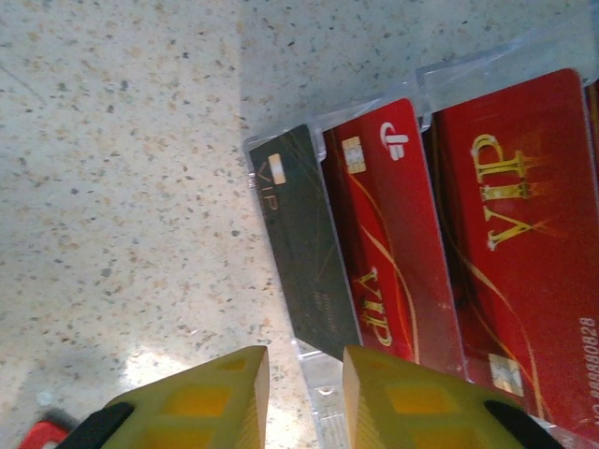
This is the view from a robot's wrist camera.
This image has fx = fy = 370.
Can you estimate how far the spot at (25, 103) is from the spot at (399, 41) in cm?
16.4 centimeters
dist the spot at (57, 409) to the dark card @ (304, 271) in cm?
14.4 centimeters
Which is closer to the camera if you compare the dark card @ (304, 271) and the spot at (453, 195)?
The spot at (453, 195)
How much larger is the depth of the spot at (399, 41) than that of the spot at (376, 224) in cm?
4.3 centimeters
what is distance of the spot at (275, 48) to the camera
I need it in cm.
15.7 centimeters
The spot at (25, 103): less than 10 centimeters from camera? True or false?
False
